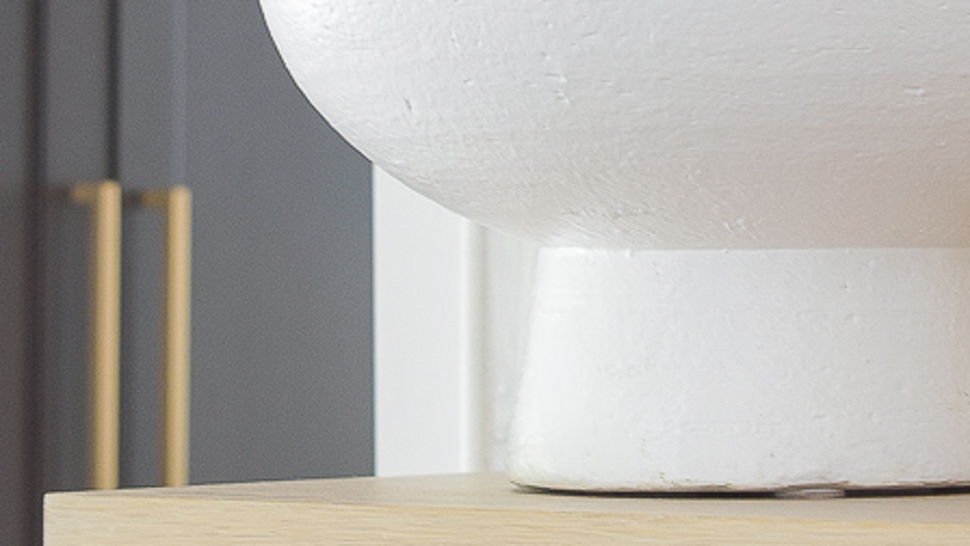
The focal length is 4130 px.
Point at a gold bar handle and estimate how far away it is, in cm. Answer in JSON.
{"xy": [105, 332], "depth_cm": 227.9}
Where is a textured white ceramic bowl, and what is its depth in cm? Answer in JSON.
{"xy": [758, 131], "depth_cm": 103.3}
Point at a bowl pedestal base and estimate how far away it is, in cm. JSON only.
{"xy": [763, 373], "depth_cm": 105.7}
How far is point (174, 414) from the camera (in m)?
2.331
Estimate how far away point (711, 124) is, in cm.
103.3
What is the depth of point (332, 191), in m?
2.487
